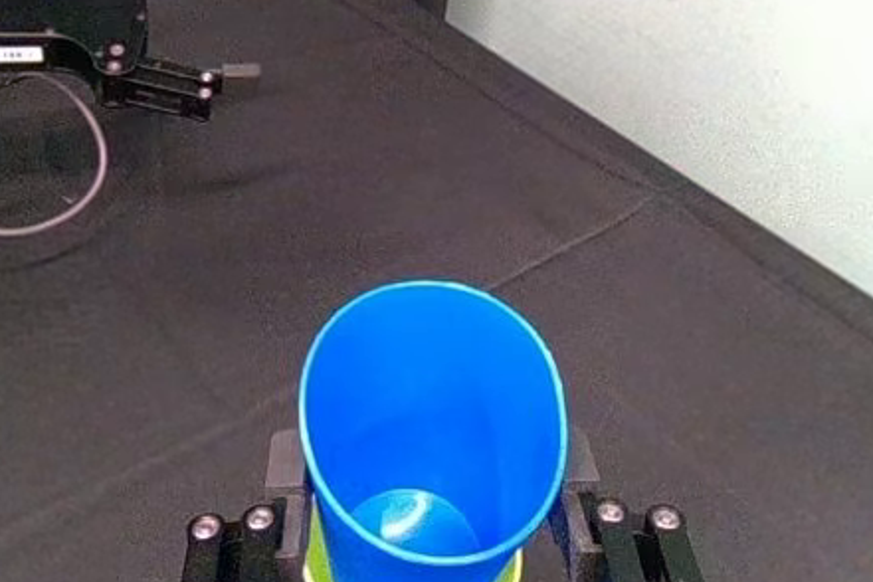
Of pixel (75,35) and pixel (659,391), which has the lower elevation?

Pixel (659,391)

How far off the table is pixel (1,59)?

10.6 cm

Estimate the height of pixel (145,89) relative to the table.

9.8 cm

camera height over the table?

29.5 cm

